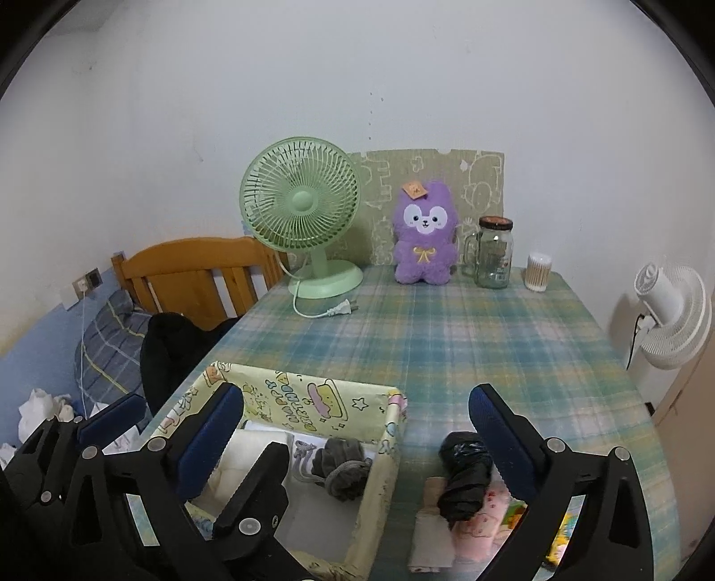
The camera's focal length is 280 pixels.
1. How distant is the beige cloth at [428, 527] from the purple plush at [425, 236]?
About 49 cm.
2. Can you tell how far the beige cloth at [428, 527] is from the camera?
About 17 cm.
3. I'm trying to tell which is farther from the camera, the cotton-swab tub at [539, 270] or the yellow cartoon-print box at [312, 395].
The cotton-swab tub.
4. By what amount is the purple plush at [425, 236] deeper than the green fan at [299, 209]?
About 9 cm.
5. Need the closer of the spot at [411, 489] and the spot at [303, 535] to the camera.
The spot at [303, 535].
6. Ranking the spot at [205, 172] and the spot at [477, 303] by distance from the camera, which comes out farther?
The spot at [205, 172].
